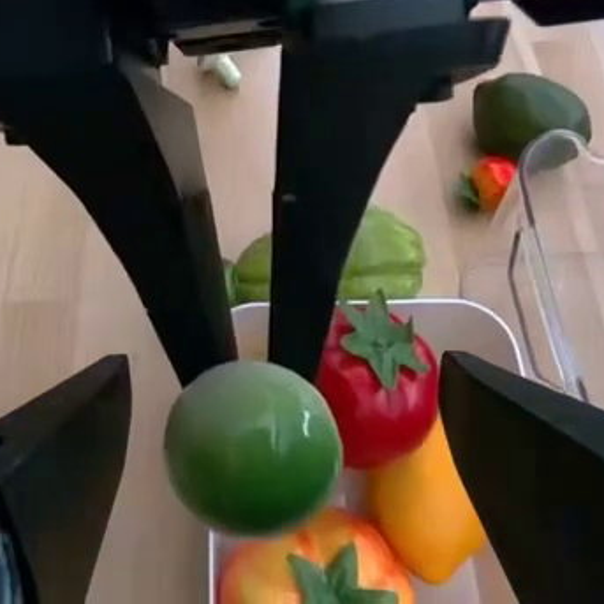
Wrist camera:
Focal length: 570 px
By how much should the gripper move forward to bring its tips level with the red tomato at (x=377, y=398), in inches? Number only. 3.6
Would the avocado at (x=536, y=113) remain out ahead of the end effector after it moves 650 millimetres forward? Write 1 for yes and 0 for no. 0
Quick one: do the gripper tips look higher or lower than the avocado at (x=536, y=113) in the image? lower
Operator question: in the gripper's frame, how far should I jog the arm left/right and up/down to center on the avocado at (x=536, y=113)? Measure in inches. right: 7.3, then up: 1.3
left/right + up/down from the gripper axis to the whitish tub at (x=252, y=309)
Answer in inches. right: 0.1, then down: 1.7
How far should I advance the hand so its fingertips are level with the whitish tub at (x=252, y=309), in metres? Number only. 0.144
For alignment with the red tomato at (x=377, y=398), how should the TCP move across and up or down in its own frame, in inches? right: 1.9, then down: 2.3
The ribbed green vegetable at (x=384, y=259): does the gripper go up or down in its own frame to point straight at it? down
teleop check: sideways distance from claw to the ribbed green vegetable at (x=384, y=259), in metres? right: 0.072
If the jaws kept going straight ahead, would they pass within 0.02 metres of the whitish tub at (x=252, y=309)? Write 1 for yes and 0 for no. 0
